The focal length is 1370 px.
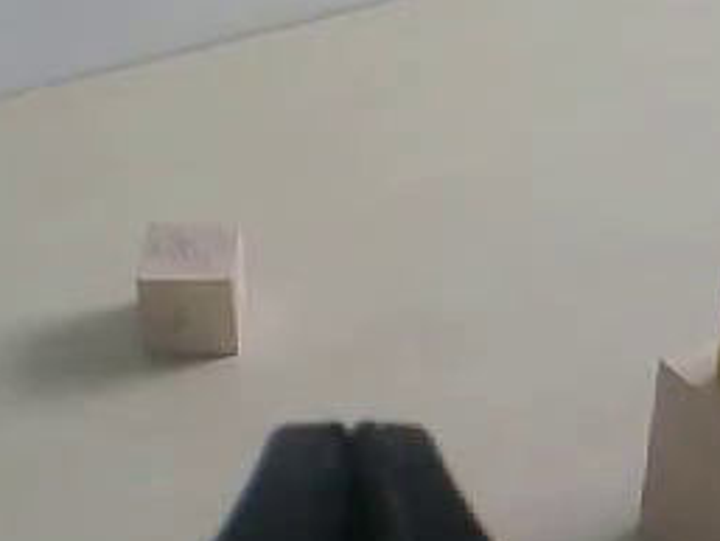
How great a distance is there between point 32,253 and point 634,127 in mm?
308

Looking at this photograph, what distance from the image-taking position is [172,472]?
0.525 metres

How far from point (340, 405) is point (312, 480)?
0.448m

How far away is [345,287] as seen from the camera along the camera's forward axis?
0.608 meters

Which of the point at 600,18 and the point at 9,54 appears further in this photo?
the point at 600,18

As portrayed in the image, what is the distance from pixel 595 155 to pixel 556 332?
0.453 feet

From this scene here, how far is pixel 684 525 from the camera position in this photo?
0.474 m

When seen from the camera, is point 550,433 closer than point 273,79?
Yes

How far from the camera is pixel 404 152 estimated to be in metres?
0.693

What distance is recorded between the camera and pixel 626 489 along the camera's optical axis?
1.687 feet

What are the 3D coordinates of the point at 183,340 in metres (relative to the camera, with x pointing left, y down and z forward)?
(0.073, 0.029, 0.573)

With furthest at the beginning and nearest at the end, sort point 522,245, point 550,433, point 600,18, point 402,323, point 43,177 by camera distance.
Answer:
point 600,18 → point 43,177 → point 522,245 → point 402,323 → point 550,433

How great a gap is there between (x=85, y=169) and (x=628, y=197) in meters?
0.267

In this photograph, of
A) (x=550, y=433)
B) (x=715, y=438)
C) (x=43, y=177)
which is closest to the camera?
(x=715, y=438)

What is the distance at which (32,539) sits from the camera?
501 millimetres

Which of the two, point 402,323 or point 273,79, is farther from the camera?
point 273,79

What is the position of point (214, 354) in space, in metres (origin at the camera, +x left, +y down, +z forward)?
(0.061, 0.035, 0.576)

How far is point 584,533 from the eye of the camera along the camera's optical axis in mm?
498

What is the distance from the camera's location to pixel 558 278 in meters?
0.611

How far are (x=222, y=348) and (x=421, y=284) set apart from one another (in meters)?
0.094

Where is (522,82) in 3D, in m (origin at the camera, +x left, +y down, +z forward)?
(-0.088, -0.102, 0.744)

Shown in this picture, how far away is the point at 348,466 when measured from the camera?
10.8 centimetres

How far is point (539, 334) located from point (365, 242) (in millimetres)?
98
